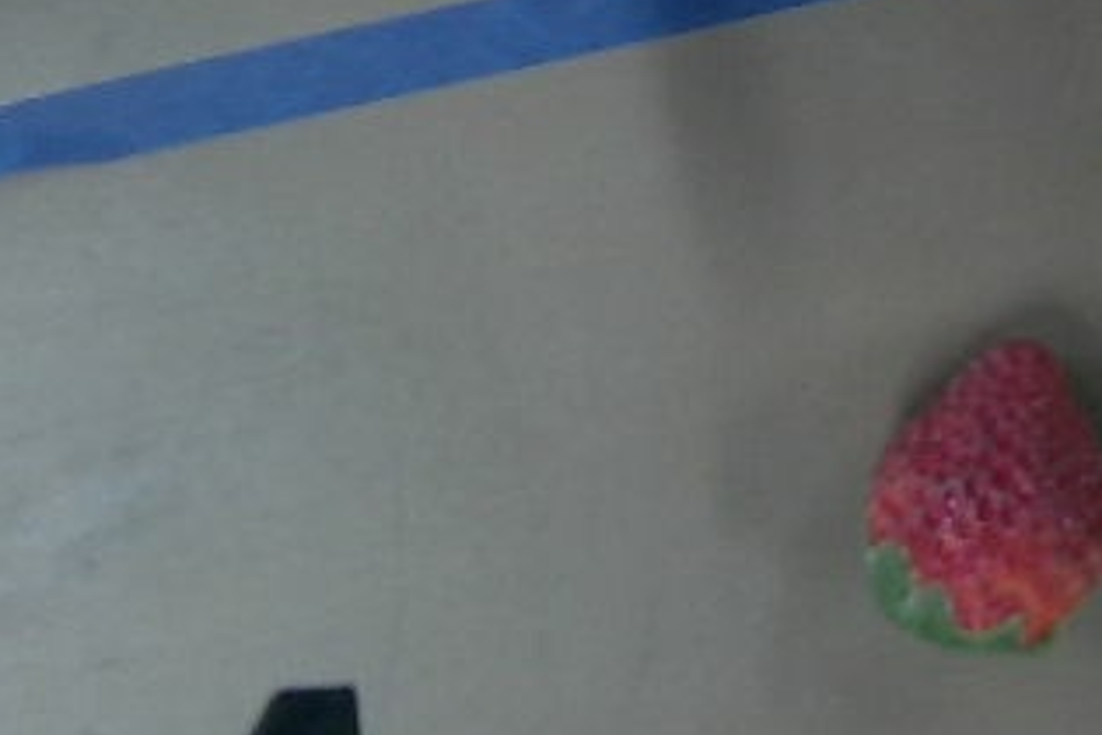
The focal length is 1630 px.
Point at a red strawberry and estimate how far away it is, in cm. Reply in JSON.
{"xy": [991, 519], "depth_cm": 19.7}
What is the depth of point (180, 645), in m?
0.218
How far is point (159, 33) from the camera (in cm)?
19.9
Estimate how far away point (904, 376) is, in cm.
22.0
